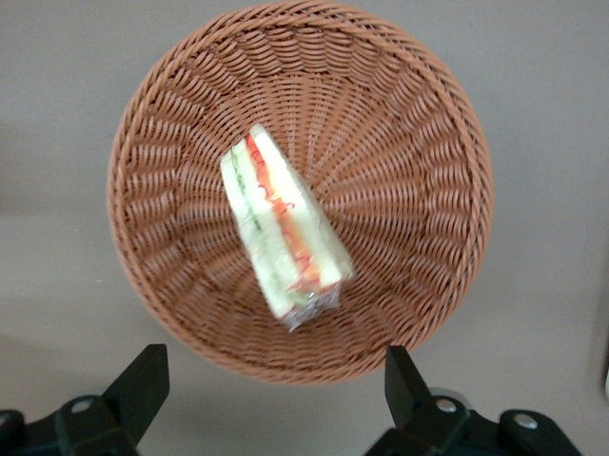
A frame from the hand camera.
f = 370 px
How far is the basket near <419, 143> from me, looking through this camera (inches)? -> Around 12.0in.
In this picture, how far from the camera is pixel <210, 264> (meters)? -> I'd say 0.336m.
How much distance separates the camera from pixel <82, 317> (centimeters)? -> Estimated at 36.5cm.
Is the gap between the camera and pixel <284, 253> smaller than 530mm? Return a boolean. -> True
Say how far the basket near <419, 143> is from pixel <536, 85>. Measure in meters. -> Estimated: 0.110m.
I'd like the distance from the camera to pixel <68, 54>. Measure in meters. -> Around 0.314m.
